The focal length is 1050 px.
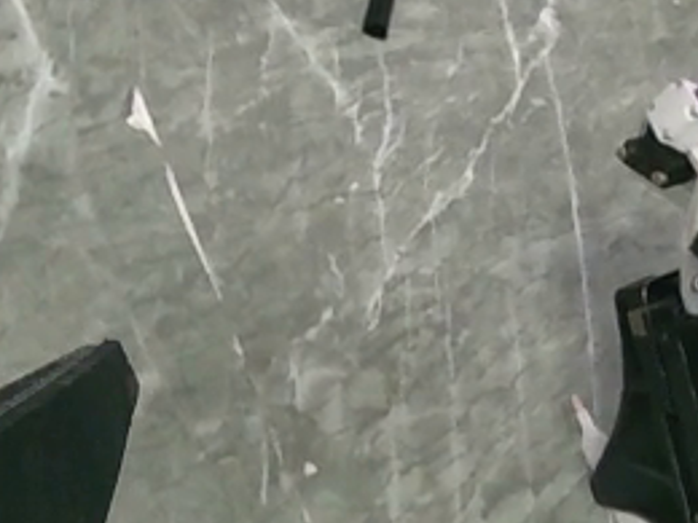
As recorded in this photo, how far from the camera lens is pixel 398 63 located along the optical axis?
0.511 meters

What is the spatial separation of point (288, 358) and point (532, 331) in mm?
119

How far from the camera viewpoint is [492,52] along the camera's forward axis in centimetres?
53.6

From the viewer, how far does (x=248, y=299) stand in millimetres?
435

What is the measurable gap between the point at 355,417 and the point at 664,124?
0.556 ft

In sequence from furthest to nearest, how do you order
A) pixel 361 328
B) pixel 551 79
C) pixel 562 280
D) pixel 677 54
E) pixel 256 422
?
pixel 677 54 > pixel 551 79 > pixel 562 280 > pixel 361 328 > pixel 256 422

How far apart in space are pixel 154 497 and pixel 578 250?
23.4 centimetres

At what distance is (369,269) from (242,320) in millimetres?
63

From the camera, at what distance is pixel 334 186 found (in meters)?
0.471

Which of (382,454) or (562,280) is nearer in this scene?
(382,454)

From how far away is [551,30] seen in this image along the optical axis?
0.558 meters

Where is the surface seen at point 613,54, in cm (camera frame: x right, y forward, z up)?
(14.7, 56.8, 11.5)

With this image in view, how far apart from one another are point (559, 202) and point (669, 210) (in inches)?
2.72

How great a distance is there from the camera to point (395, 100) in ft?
1.644

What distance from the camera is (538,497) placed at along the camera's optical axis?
44.8 cm

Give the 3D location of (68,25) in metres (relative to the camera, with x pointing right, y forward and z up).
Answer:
(-0.116, 0.454, 0.099)

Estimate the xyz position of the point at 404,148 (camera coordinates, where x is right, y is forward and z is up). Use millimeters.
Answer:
(27, 492, 53)

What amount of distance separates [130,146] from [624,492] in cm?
25.0

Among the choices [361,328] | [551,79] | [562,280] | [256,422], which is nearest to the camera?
[256,422]

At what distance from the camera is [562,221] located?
0.511m

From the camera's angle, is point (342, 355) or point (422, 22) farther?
point (422, 22)

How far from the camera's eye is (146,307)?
1.373 feet
